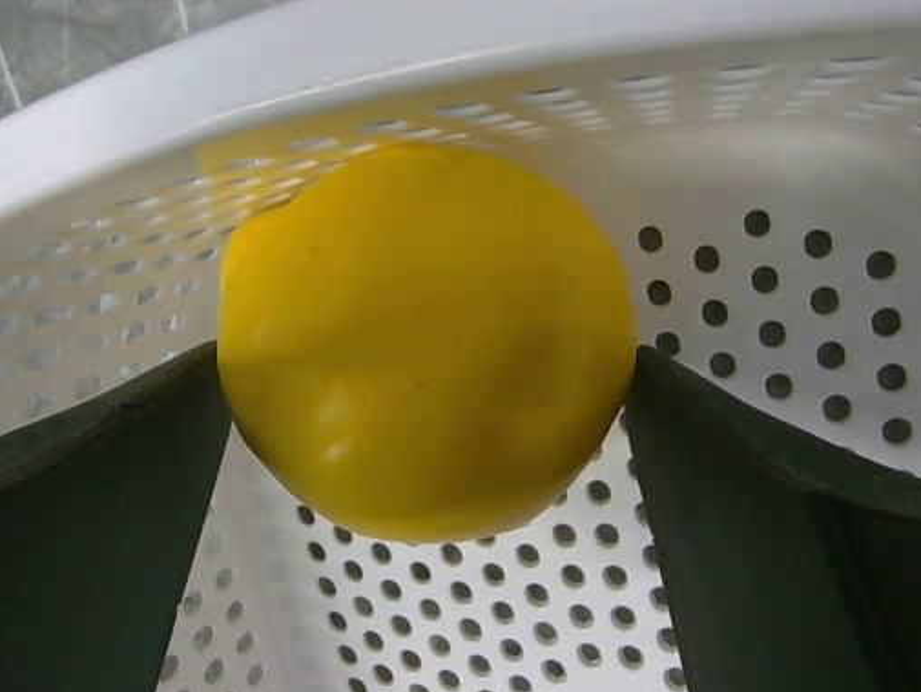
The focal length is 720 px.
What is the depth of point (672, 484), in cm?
11.7
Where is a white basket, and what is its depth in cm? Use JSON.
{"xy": [774, 170], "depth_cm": 13.7}
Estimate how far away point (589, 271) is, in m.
0.12
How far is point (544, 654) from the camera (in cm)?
19.0
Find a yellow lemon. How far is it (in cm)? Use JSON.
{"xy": [425, 349], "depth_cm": 11.3}
